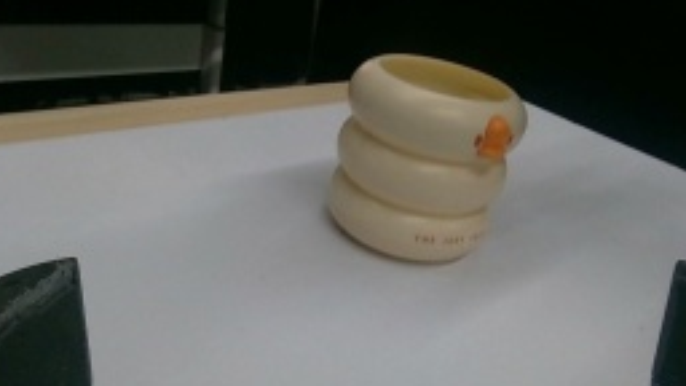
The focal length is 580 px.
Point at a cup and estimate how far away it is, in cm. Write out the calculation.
Position in the image: (430, 162)
Edge pixels: (341, 133), (501, 187)
Size in the image = sqrt((501 - 341)**2 + (187 - 133)**2) = 169 px
Actual size ~ 9.6 cm
Distance from the camera = focal length * actual size / size in the image = 580 * 9.6 / 169 = 32.9 cm
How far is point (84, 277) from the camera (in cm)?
28.1
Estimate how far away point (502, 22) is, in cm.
127.2
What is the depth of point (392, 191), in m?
0.320
